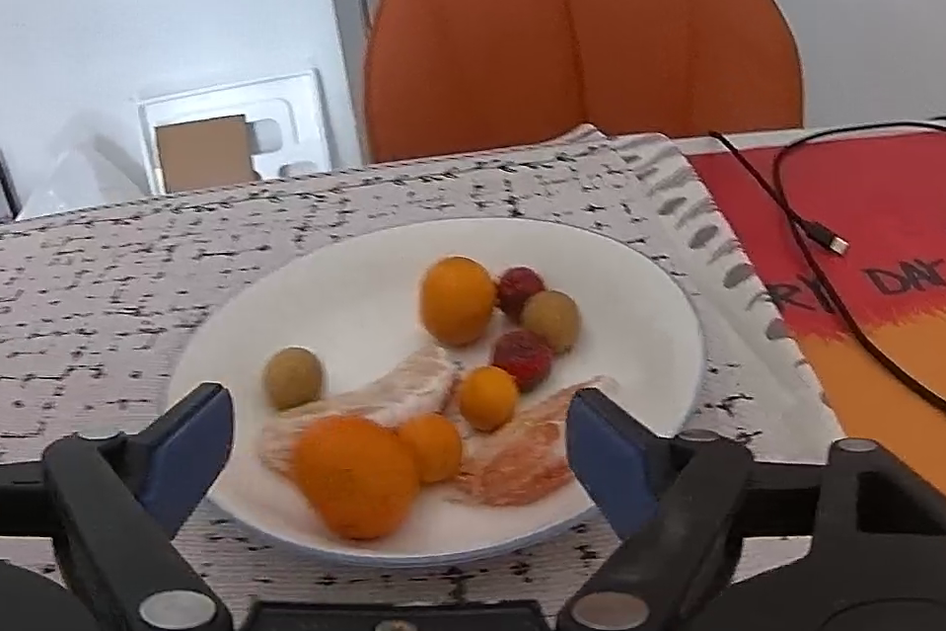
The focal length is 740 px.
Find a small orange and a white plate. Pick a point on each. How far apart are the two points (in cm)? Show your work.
Small orange: at (432, 435), depth: about 24.0 cm
White plate: at (344, 302), depth: about 34.7 cm
Gap across the image: about 4.9 cm
Depth gap = 34.7 - 24.0 = 10.7 cm
Total distance = sqrt(gap across the image^2 + depth gap^2) = sqrt(4.9^2 + 10.7^2) = 11.8 cm
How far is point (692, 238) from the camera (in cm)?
37.0
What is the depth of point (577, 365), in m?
0.295
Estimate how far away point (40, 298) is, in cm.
44.0
